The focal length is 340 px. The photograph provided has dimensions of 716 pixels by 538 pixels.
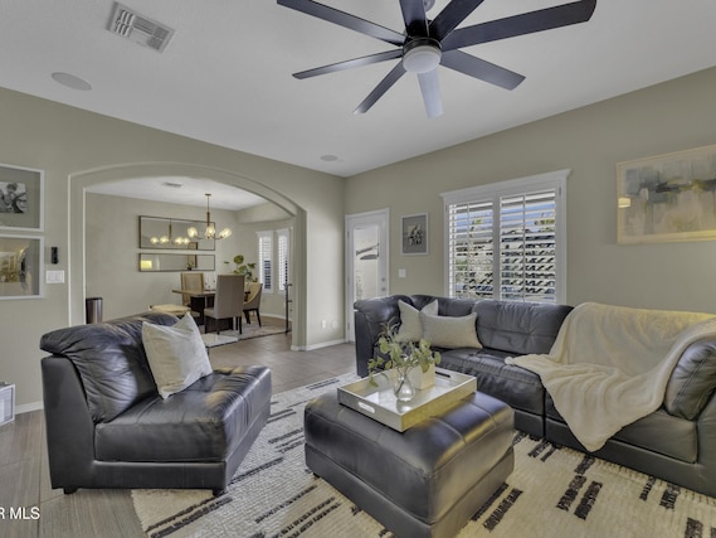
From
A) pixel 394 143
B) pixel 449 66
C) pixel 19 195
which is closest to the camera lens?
pixel 449 66

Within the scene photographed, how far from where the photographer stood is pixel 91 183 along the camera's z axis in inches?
134

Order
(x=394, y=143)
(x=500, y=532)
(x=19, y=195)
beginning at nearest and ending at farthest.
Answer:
(x=500, y=532) → (x=19, y=195) → (x=394, y=143)

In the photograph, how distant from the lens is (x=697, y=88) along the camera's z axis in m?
2.72

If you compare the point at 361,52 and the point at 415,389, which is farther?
the point at 361,52

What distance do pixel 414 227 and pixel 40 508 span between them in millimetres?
4303

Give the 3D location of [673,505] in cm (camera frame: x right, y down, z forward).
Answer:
(168, 126, 180)

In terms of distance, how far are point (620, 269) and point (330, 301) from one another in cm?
380

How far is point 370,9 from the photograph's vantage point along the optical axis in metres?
2.03

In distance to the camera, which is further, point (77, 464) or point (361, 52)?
point (361, 52)

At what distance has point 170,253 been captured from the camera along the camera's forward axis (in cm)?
766

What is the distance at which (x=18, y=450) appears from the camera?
7.70 ft

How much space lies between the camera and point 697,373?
6.13ft

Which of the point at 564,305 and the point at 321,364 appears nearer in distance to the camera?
the point at 564,305

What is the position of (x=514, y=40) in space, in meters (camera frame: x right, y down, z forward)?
(1.07, -1.56, 2.31)

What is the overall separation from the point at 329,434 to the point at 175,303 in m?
7.10

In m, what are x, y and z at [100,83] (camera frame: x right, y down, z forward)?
(-2.14, -1.54, 2.77)

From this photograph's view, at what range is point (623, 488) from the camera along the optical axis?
1.95 m

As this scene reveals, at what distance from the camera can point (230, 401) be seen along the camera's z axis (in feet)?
6.56

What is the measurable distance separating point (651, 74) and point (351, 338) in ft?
15.5

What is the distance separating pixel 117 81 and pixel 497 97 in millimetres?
3267

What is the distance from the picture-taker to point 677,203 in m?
2.80

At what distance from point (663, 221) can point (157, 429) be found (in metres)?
4.03
